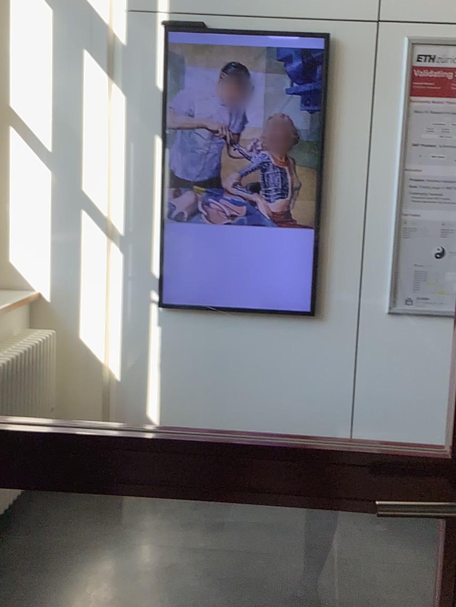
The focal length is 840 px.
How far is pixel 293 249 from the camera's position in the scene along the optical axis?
383 centimetres

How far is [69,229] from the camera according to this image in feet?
12.9

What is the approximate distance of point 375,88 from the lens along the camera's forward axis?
12.1 feet

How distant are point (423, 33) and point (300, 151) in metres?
0.74

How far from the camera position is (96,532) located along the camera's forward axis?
3431 mm

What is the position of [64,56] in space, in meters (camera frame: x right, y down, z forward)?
(-0.73, -1.11, 3.81)

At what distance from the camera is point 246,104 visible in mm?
3737

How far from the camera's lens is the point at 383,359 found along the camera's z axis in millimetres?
3884

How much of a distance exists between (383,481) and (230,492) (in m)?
0.22

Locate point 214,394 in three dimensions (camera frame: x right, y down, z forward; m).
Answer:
(-0.06, 0.43, 3.98)

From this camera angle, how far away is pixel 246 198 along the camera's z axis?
385cm

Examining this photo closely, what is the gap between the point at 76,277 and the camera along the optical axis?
3.96 metres

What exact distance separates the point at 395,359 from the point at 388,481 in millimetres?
2755

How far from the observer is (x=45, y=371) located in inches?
157

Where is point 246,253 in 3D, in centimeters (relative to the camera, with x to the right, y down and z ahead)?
(8, -23, 382)
